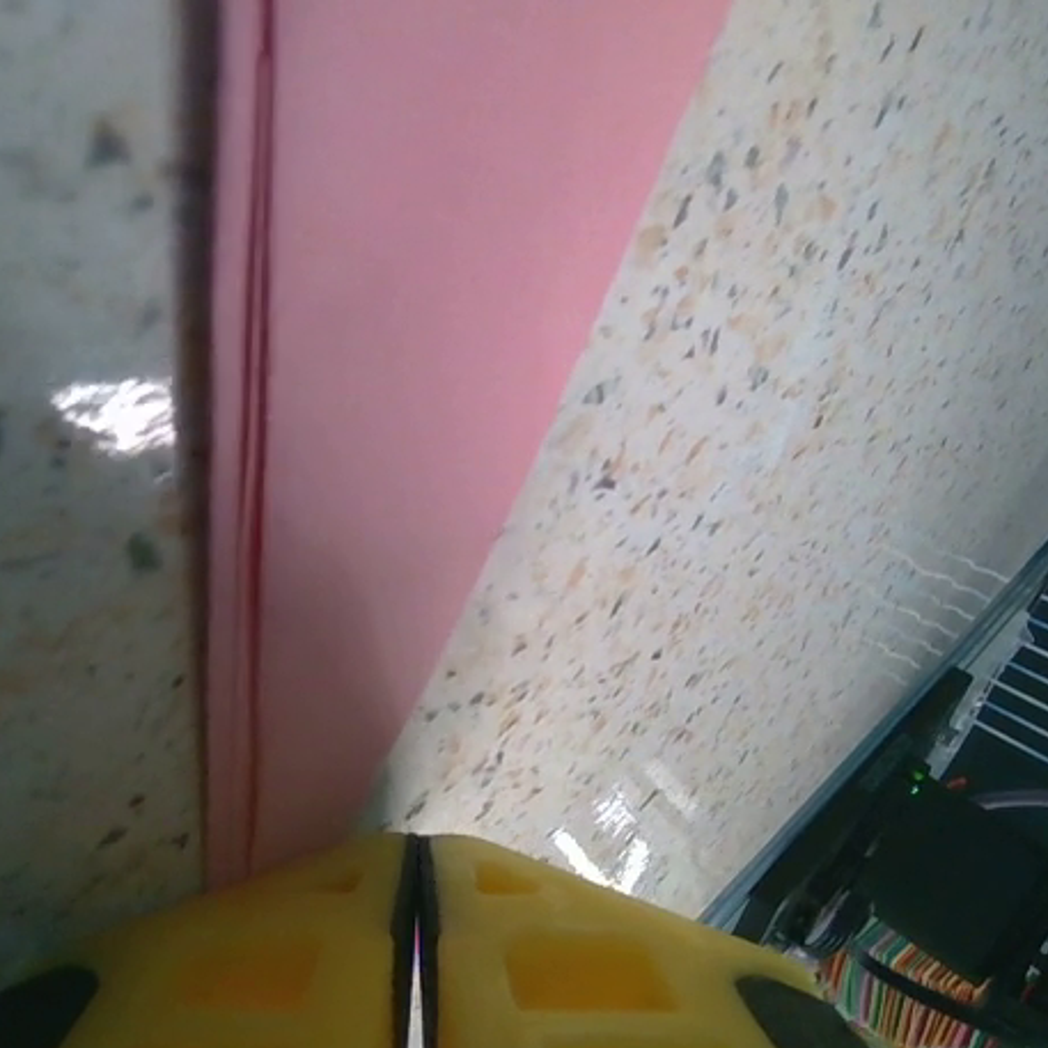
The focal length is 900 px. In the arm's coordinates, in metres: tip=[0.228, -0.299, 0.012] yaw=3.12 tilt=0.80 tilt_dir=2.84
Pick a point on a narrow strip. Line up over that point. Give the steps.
Narrow strip: pixel (425, 345)
Where the gripper would land: (386, 852)
Offset right in the picture ≈ 0.005 m
Offset up in the picture ≈ 0.057 m
Picture right, in the arm's axes = (cos(yaw), sin(yaw)) = (cos(3.12), sin(3.12)) = (-1.000, 0.022)
Picture up, in the arm's axes = (-sin(yaw), cos(yaw)) = (-0.022, -1.000)
Move = offset right * picture right + offset up * picture up = 0.005 * (-1.000, 0.022) + 0.057 * (-0.022, -1.000) = (-0.006, -0.057) m
New position = tip + move = (0.228, -0.299) + (-0.006, -0.057) = (0.222, -0.356) m
Length of the move = sqrt((-0.006)^2 + (-0.057)^2) = 0.057 m
Lined up before the move (within 0.02 m)? 0.057 >= 0.02, so no
